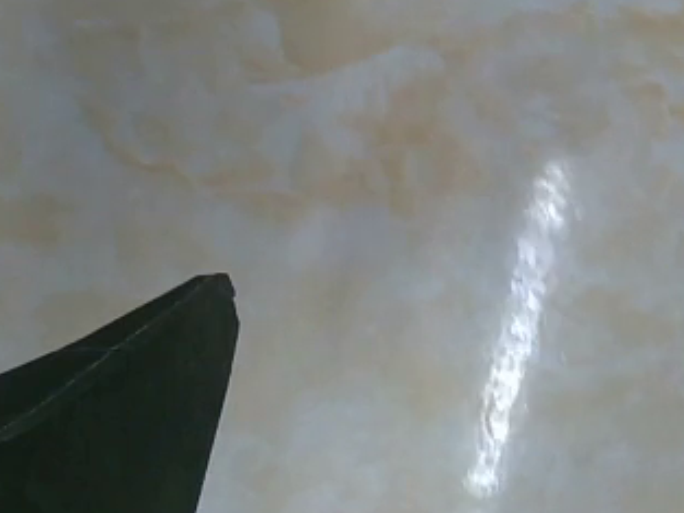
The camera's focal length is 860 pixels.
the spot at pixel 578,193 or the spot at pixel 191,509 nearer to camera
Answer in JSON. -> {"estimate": "spot at pixel 191,509"}
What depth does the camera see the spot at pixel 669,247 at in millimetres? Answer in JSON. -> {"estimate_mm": 273}
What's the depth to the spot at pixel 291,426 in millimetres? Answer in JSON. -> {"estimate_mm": 267}
